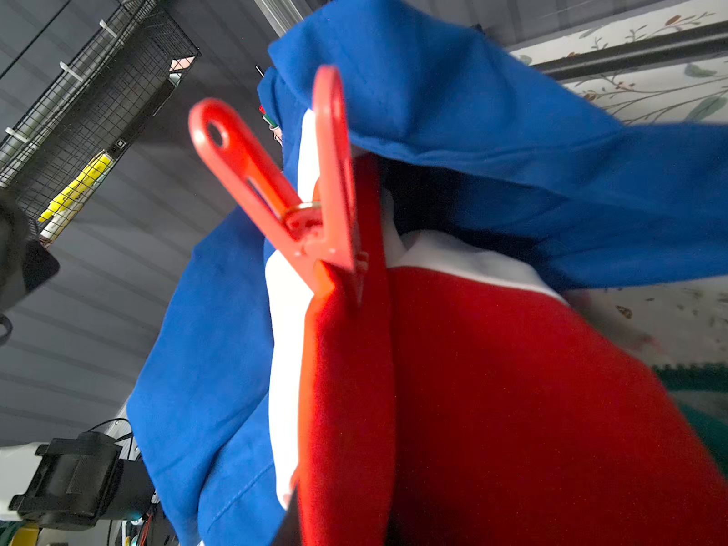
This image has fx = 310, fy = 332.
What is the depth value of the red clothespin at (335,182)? 0.058 m
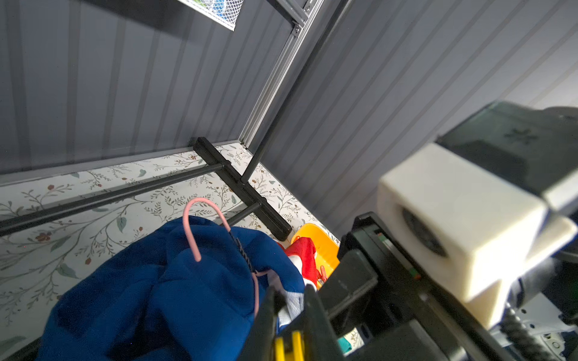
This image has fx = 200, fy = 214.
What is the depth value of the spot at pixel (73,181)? 0.373 m
